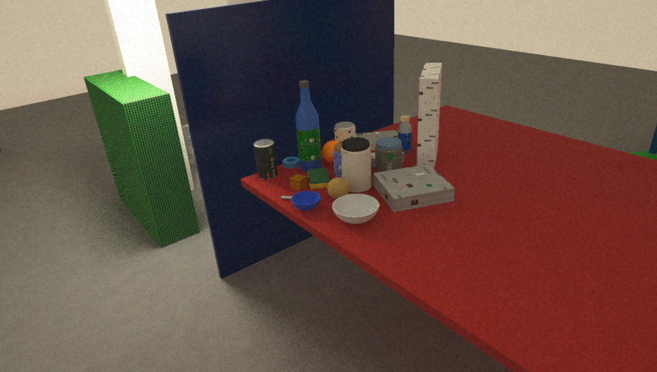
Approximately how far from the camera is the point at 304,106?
151.2cm

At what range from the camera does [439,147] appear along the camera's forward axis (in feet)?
5.644

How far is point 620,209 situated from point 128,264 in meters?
2.025

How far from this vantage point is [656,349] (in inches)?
33.70

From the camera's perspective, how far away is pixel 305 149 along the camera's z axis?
1.563 metres

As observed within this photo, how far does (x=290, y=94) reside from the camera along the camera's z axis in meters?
2.016

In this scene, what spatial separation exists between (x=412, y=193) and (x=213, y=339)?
990mm

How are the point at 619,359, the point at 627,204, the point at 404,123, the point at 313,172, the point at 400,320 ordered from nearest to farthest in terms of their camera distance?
the point at 619,359, the point at 627,204, the point at 313,172, the point at 404,123, the point at 400,320

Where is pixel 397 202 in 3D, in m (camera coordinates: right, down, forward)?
(0.194, 0.047, 1.323)

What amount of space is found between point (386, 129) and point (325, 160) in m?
0.367

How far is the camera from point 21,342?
6.032 ft

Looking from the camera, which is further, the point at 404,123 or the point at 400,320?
the point at 400,320

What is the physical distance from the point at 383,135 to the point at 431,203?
50.9 centimetres

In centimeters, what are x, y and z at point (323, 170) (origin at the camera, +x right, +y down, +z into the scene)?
(-1.7, -5.2, 155.2)

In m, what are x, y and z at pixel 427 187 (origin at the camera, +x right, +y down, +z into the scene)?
(0.284, 0.006, 1.359)

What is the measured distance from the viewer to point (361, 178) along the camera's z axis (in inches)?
55.98

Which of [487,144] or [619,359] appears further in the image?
[487,144]

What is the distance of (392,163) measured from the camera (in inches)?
59.06

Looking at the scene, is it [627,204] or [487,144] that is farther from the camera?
[487,144]

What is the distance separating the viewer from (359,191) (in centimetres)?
144.1

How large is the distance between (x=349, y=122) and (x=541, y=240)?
0.778 m

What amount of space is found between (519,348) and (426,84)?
0.812 meters

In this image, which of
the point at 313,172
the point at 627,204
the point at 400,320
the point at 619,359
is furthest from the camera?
the point at 400,320
